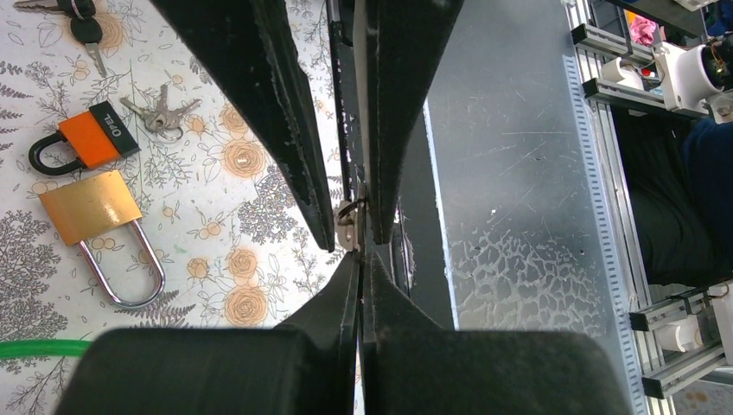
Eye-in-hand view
If the camera turned toward the brass padlock located at (90, 207) and badly overshot, from which edge of the view would the brass padlock located at (90, 207) leave, left or right? right
If you slide a card upward over the picture from the bottom, which of the key located at (85, 28) or the brass padlock located at (90, 207) disappears sooner? the brass padlock
